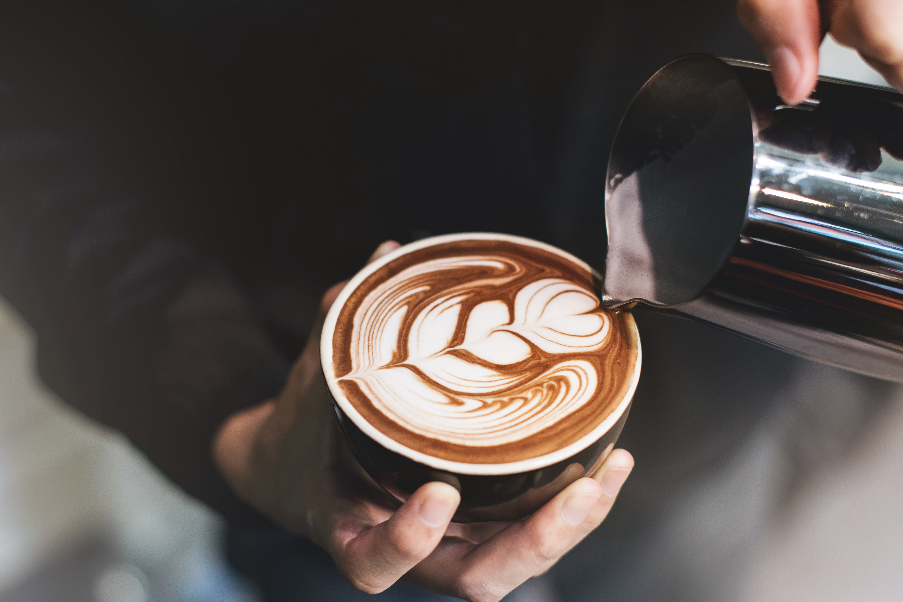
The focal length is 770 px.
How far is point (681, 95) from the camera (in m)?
0.264
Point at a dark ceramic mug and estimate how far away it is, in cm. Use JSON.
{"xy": [467, 476], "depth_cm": 22.0}
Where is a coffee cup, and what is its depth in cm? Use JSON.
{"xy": [479, 371], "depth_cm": 26.0}
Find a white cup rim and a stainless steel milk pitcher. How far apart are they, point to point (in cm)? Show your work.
White cup rim: pixel (433, 459), depth ≈ 22.2 cm
Stainless steel milk pitcher: pixel (815, 218), depth ≈ 21.3 cm
Gap in the image plane ≈ 12.6 cm
Depth gap = 22.2 - 21.3 = 0.9 cm
Total distance = √(gap in the image plane² + depth gap²) = √(12.6² + 0.9²) = 12.6 cm
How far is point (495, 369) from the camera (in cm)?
26.1
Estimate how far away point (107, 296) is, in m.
0.387
